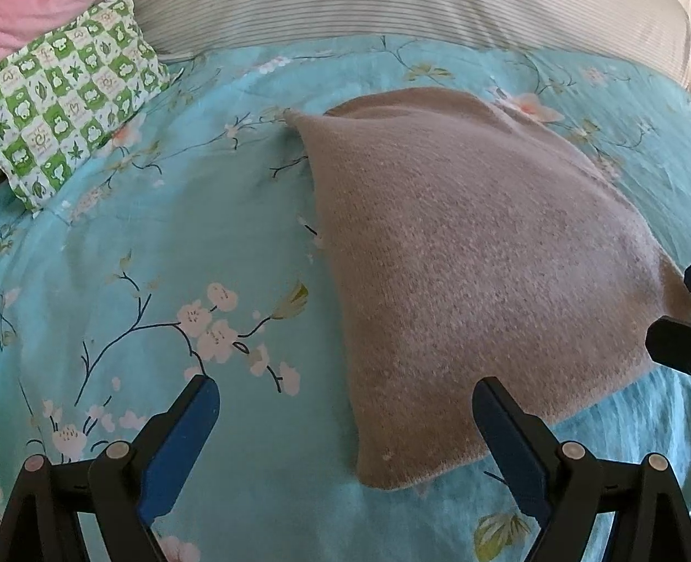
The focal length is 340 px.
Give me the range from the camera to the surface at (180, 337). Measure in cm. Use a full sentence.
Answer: The distance between the lens and the surface at (180, 337) is 18.7 cm.
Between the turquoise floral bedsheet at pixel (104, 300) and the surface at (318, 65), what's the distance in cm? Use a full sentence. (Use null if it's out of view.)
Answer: The vector from the turquoise floral bedsheet at pixel (104, 300) to the surface at (318, 65) has a length of 41.2 cm.
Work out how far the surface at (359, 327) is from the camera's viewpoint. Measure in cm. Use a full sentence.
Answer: The surface at (359, 327) has a depth from the camera of 15.0 cm.
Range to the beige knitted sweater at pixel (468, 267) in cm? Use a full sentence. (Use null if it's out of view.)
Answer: The distance from the camera to the beige knitted sweater at pixel (468, 267) is 14.9 cm.
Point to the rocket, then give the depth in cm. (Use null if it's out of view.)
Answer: null
